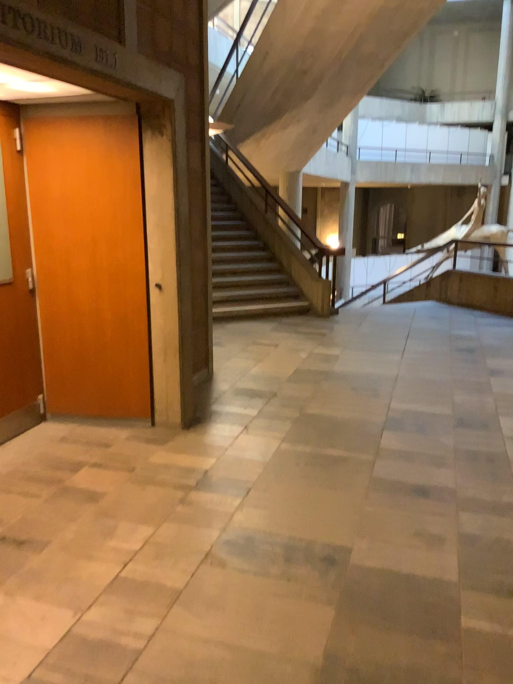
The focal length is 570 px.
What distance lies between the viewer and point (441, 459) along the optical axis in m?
3.49

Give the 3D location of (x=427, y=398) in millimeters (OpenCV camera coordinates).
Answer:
(1376, 509, 4586)

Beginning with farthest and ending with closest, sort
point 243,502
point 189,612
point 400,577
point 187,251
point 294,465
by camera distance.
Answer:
point 187,251
point 294,465
point 243,502
point 400,577
point 189,612

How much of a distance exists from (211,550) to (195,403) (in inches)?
60.6

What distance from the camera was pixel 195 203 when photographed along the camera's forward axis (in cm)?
376

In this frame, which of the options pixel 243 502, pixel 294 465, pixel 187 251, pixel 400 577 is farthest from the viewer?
pixel 187 251

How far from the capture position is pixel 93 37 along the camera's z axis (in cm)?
263

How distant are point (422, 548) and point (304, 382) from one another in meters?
2.47

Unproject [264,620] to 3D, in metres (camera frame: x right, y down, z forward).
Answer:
(0.03, 1.07, 2.14)

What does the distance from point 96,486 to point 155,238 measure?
60.9 inches

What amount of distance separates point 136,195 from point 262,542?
221 cm

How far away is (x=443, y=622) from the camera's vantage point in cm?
213

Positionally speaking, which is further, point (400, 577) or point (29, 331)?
point (29, 331)

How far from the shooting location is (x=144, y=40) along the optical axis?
12.1 feet

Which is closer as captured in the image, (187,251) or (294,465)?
(294,465)

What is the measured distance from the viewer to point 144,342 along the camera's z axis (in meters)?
3.77

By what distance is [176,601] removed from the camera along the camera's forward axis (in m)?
2.25

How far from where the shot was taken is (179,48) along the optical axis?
4086 mm

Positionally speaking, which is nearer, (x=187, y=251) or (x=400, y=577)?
(x=400, y=577)

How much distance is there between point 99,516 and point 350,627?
1.37m

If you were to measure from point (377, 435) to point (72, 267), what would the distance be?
231 cm

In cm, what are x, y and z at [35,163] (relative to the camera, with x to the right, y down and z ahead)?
(-139, -108, 360)

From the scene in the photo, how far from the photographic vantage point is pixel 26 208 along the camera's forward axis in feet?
12.0
